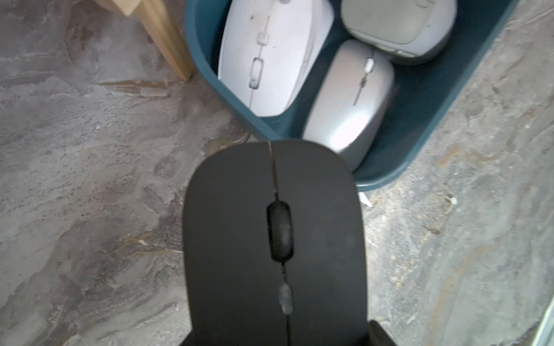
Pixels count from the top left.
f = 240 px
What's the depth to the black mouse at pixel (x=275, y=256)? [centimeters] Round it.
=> Depth: 7 cm.
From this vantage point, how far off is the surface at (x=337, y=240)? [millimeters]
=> It's roughly 69 mm from the lens.
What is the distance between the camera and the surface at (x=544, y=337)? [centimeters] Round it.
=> Roughly 22 cm.
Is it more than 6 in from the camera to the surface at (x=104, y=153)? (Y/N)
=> Y.
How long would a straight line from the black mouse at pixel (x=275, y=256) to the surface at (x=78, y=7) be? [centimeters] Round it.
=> Estimated: 24 cm.
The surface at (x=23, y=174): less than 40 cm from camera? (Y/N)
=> Y.
